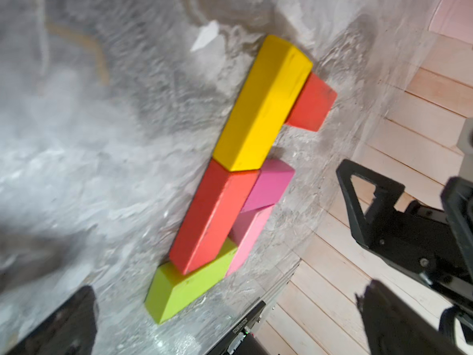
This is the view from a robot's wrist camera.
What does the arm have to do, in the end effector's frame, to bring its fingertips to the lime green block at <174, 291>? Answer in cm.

left by 3.0 cm; down by 4.5 cm; forward by 3.3 cm

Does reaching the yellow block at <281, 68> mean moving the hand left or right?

right

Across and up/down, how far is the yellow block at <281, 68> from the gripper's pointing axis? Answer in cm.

right by 2.2 cm; up by 6.2 cm

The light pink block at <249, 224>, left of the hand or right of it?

right

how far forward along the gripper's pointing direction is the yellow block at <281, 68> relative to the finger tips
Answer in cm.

about 5.3 cm

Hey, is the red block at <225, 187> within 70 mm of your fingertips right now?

yes

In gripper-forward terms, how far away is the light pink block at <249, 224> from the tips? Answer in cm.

about 7.9 cm

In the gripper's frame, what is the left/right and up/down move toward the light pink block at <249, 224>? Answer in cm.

right by 1.3 cm; down by 4.4 cm

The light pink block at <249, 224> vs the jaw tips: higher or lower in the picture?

higher

